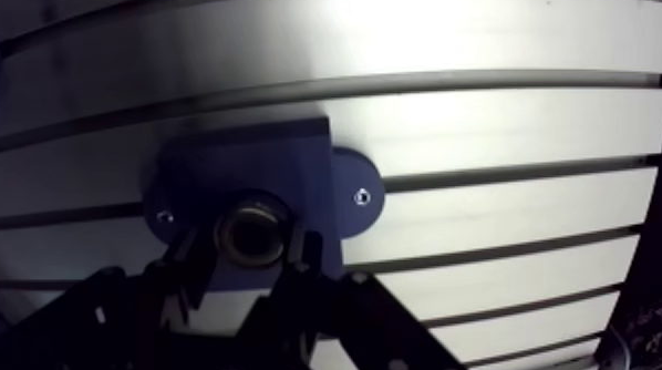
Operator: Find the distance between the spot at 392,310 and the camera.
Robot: 113 millimeters.
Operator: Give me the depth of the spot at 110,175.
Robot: 197 millimeters.
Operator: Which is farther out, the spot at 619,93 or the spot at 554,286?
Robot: The spot at 554,286.
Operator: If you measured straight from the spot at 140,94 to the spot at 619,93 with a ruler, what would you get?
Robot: 243 millimeters.
